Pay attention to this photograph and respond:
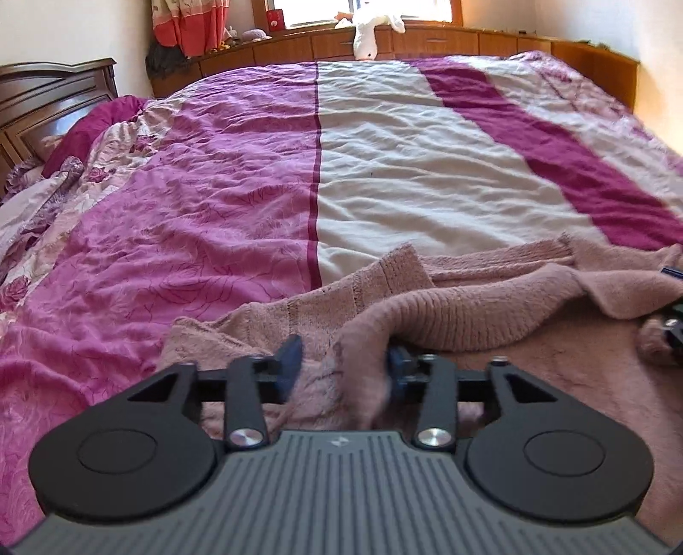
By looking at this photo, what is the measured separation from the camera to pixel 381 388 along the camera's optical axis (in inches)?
4.94

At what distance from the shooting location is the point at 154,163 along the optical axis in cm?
60.6

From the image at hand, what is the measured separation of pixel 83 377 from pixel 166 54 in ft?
7.70

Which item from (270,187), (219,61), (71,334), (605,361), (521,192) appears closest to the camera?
(605,361)

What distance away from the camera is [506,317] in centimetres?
13.9

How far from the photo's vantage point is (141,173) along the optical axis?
560mm

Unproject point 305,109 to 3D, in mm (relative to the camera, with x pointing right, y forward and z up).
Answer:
(-85, 676, 371)

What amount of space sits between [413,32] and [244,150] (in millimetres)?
1862

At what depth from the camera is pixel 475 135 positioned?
1.530ft

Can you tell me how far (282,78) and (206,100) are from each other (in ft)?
0.81

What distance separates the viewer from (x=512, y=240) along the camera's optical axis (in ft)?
0.83

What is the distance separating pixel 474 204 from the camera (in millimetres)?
311

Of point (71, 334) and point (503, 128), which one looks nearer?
point (71, 334)

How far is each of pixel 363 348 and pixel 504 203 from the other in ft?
0.84

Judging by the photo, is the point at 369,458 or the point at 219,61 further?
the point at 219,61

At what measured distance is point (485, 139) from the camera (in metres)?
0.44

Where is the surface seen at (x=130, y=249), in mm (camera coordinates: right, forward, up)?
(-267, 342, 24)

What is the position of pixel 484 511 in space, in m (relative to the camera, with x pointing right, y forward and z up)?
(0.024, 0.038, -0.040)

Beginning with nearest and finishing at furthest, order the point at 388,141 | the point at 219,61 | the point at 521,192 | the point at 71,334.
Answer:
the point at 71,334, the point at 521,192, the point at 388,141, the point at 219,61

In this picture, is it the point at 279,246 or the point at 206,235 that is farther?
the point at 206,235

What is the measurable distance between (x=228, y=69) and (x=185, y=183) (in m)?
1.84

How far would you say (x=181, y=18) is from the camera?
4.936ft

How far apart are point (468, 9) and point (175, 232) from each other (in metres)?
2.79
